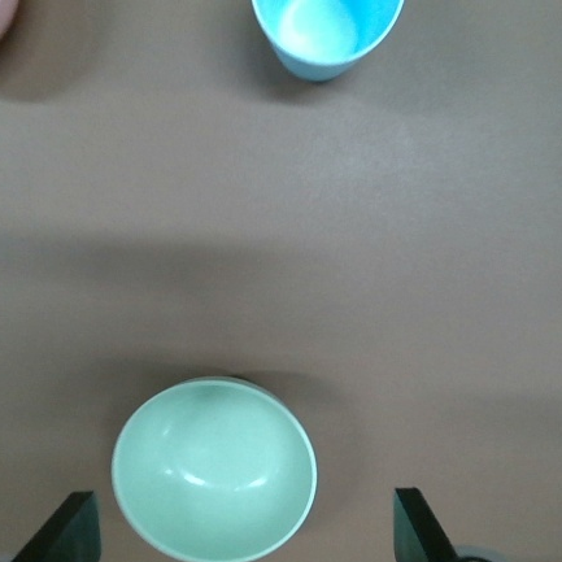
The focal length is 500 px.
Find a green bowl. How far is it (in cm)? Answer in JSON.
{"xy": [216, 474], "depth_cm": 38.0}
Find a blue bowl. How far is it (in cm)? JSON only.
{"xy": [319, 38], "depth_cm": 30.7}
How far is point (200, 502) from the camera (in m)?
0.38
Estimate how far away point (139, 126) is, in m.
0.33
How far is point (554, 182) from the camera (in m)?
0.33
